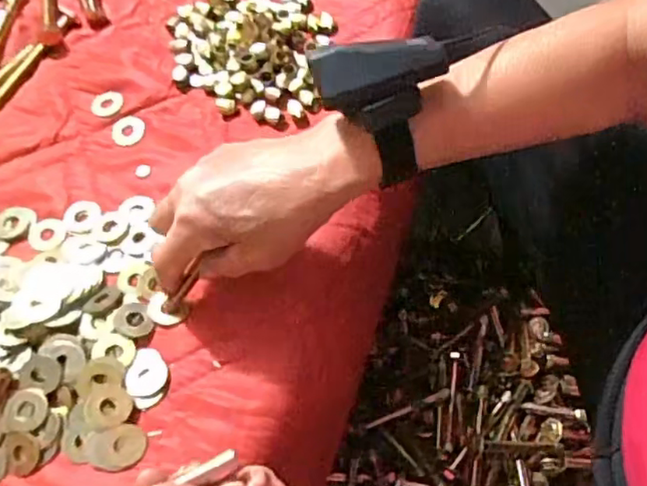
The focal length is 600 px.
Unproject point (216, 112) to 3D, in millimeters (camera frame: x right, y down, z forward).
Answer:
(-76, -101, 496)

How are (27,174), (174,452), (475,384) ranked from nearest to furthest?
(174,452) < (27,174) < (475,384)

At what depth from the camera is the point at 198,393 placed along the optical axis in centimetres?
40.2

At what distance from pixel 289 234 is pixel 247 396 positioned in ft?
0.362

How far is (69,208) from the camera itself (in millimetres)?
478

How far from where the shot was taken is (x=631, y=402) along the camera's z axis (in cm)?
33.4

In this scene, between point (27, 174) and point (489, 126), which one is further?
point (27, 174)

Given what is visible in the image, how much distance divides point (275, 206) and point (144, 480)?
15.2 centimetres

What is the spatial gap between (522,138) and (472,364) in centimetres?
33.2

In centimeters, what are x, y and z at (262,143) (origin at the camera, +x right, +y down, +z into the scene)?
(-3.1, -5.9, 37.3)

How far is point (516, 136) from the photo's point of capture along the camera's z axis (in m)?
0.353

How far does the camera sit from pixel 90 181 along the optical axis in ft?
1.601

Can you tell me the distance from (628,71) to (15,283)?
409 millimetres

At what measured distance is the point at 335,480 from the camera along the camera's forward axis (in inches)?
23.75

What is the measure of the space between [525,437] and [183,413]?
35.7 centimetres

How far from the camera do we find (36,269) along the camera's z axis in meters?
0.446

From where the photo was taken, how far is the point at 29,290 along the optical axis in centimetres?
43.8

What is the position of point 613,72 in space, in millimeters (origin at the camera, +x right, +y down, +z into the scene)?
(170, -100, 322)

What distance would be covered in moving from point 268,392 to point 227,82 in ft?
0.807

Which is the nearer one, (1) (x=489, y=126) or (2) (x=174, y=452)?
(1) (x=489, y=126)

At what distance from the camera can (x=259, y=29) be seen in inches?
20.24

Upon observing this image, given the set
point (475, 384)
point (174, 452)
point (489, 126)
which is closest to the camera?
point (489, 126)
